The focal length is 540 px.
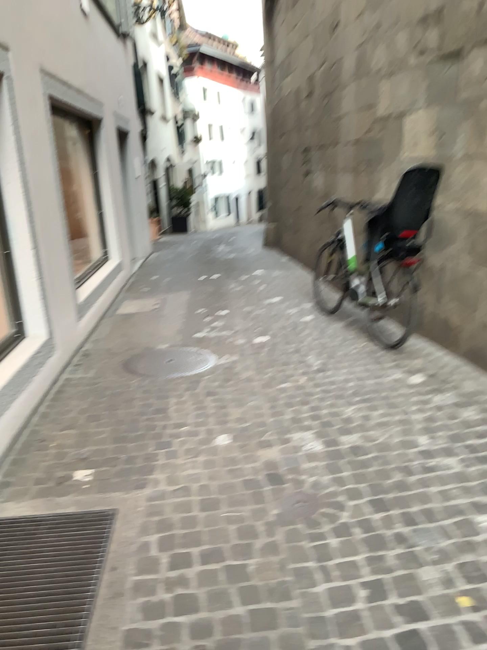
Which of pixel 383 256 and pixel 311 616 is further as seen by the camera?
pixel 383 256

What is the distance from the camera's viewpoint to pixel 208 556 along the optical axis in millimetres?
2100

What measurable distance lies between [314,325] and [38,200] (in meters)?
2.48

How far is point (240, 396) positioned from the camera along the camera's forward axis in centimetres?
350

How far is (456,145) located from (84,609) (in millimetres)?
3445

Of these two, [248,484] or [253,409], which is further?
[253,409]

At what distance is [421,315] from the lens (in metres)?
4.02

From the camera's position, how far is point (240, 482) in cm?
256

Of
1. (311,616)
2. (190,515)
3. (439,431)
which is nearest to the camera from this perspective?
(311,616)

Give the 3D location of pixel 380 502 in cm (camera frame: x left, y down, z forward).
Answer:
(-59, 77, 233)

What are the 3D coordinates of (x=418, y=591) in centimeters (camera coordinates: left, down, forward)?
(-59, 92, 185)

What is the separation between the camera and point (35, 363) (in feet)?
11.5

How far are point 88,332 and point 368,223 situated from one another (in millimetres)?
2548

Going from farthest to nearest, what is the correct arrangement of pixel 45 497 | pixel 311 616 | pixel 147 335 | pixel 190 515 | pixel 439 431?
pixel 147 335 → pixel 439 431 → pixel 45 497 → pixel 190 515 → pixel 311 616

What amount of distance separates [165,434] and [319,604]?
1456 mm

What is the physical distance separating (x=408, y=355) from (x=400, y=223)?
3.07 feet

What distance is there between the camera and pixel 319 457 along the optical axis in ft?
8.93

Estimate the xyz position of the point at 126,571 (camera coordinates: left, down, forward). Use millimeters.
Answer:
(448, 944, 2057)

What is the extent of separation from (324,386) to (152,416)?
1.13 metres

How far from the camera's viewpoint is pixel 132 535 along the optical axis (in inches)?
88.6

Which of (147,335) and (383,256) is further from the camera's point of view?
(147,335)

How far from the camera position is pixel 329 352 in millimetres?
4109

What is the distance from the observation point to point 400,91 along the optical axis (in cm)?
443
